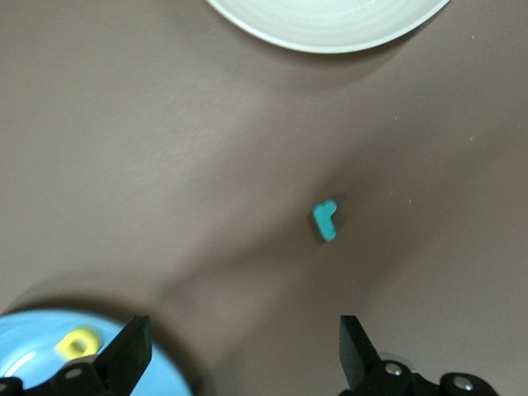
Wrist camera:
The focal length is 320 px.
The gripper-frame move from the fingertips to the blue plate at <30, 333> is 157 millimetres left, 36 millimetres down and 56 millimetres forward.
